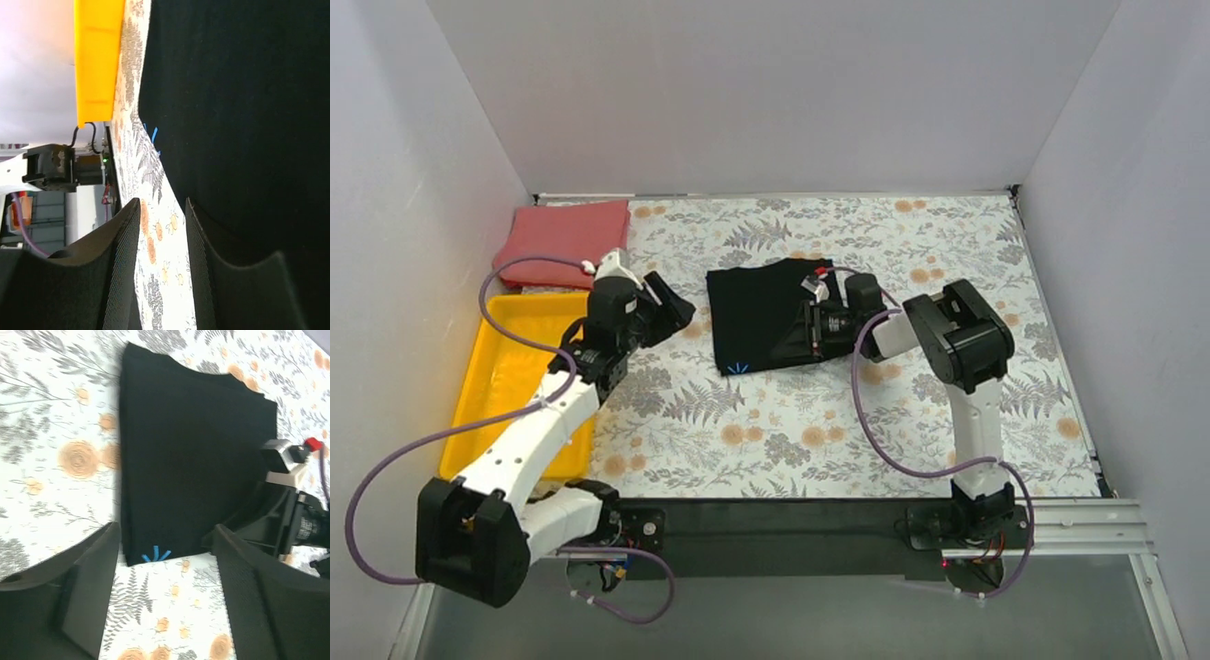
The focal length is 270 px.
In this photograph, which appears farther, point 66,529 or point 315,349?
point 315,349

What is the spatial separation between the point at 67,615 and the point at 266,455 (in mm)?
331

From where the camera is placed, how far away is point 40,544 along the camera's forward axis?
0.843 feet

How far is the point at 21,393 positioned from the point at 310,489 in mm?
525

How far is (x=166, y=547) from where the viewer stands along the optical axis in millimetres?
326

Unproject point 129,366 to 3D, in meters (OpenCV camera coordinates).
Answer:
(-0.039, -0.142, 0.298)

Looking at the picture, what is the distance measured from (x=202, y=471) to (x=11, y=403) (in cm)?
23.1

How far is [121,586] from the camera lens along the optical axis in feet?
0.99

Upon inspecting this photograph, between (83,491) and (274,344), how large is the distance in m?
0.45

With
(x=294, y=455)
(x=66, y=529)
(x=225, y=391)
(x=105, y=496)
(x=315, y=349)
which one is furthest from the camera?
(x=315, y=349)

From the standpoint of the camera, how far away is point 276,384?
0.49 m

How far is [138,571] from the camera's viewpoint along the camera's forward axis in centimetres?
31.5

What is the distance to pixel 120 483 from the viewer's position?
1.000 feet

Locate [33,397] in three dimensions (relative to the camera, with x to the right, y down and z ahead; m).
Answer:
(-0.126, -0.093, 0.258)

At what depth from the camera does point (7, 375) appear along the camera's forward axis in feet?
0.81

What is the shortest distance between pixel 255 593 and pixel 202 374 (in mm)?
353

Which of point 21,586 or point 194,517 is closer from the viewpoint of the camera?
point 21,586

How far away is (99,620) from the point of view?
11.0 centimetres

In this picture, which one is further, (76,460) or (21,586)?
(76,460)

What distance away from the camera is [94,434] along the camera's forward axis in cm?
29.0

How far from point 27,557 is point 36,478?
75mm

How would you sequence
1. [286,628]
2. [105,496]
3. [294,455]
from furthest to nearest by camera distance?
[294,455]
[105,496]
[286,628]

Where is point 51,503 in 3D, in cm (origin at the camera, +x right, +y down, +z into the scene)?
(-11.1, 0.8, 26.4)
